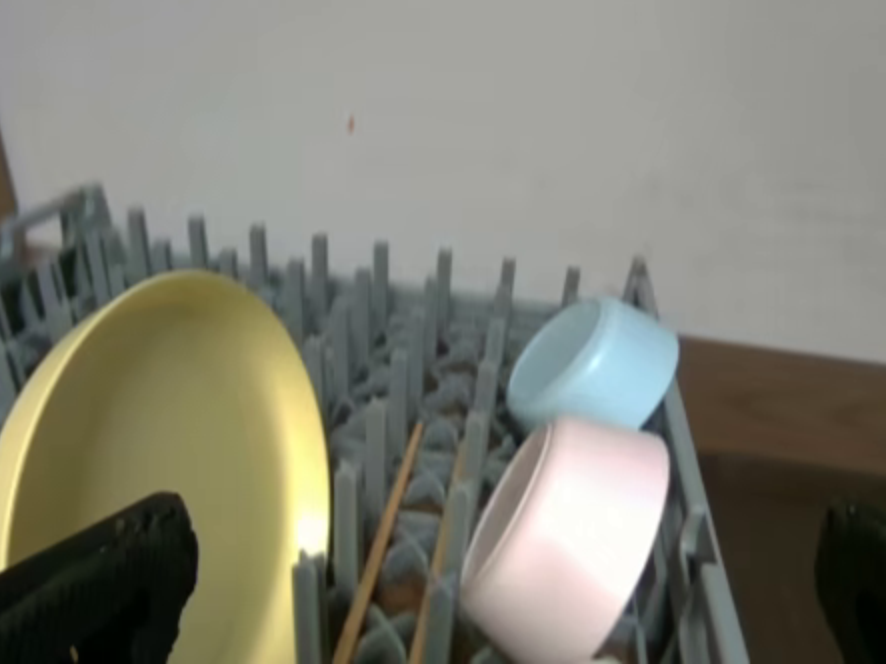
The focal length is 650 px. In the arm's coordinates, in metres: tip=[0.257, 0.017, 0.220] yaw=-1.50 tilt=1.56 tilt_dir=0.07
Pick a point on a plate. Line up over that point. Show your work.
Plate: pixel (155, 443)
Spot straight below the gripper: below the picture
Gap right in the picture: about -0.119 m
Gap up in the picture: about 0.124 m
Picture right, in the arm's axes = (cos(yaw), sin(yaw)) = (cos(-1.50), sin(-1.50)) = (0.071, -0.997)
Picture up, in the arm's axes = (-sin(yaw), cos(yaw)) = (0.997, 0.071)
Move = gap right * picture right + gap up * picture up = -0.119 * (0.071, -0.997) + 0.124 * (0.997, 0.071) = (0.115, 0.127) m
New position = tip + move = (0.257, 0.017) + (0.115, 0.127) = (0.372, 0.144) m
Distance to move = sqrt(0.115^2 + 0.127^2) = 0.171 m
Lined up already (within 0.02 m)? 0.171 >= 0.02, so no
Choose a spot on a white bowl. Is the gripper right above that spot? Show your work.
White bowl: pixel (567, 533)
Spot straight below the gripper: below the picture
Gap right in the picture: about 0.040 m
Gap up in the picture: about 0.108 m
Picture right, in the arm's axes = (cos(yaw), sin(yaw)) = (cos(-1.50), sin(-1.50)) = (0.071, -0.997)
Picture up, in the arm's axes = (-sin(yaw), cos(yaw)) = (0.997, 0.071)
Move = gap right * picture right + gap up * picture up = 0.040 * (0.071, -0.997) + 0.108 * (0.997, 0.071) = (0.111, -0.032) m
New position = tip + move = (0.257, 0.017) + (0.111, -0.032) = (0.368, -0.015) m
Distance to move = sqrt(0.111^2 + (-0.032)^2) = 0.116 m
Lined up (within 0.02 m)? 0.116 >= 0.02, so no
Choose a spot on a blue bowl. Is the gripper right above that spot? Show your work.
Blue bowl: pixel (595, 361)
Spot straight below the gripper: below the picture
Gap right in the picture: about 0.068 m
Gap up in the picture: about 0.244 m
Picture right, in the arm's axes = (cos(yaw), sin(yaw)) = (cos(-1.50), sin(-1.50)) = (0.071, -0.997)
Picture up, in the arm's axes = (-sin(yaw), cos(yaw)) = (0.997, 0.071)
Move = gap right * picture right + gap up * picture up = 0.068 * (0.071, -0.997) + 0.244 * (0.997, 0.071) = (0.248, -0.050) m
New position = tip + move = (0.257, 0.017) + (0.248, -0.050) = (0.505, -0.033) m
Distance to move = sqrt(0.248^2 + (-0.050)^2) = 0.253 m
Lined up (within 0.02 m)? 0.253 >= 0.02, so no
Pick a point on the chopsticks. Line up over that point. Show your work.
Chopsticks: pixel (379, 557)
Spot straight below the gripper: below the picture
Gap right in the picture: about -0.038 m
Gap up in the picture: about 0.178 m
Picture right, in the arm's axes = (cos(yaw), sin(yaw)) = (cos(-1.50), sin(-1.50)) = (0.071, -0.997)
Picture up, in the arm's axes = (-sin(yaw), cos(yaw)) = (0.997, 0.071)
Move = gap right * picture right + gap up * picture up = -0.038 * (0.071, -0.997) + 0.178 * (0.997, 0.071) = (0.175, 0.051) m
New position = tip + move = (0.257, 0.017) + (0.175, 0.051) = (0.432, 0.068) m
Distance to move = sqrt(0.175^2 + 0.051^2) = 0.182 m
Lined up already (within 0.02 m)? 0.182 >= 0.02, so no
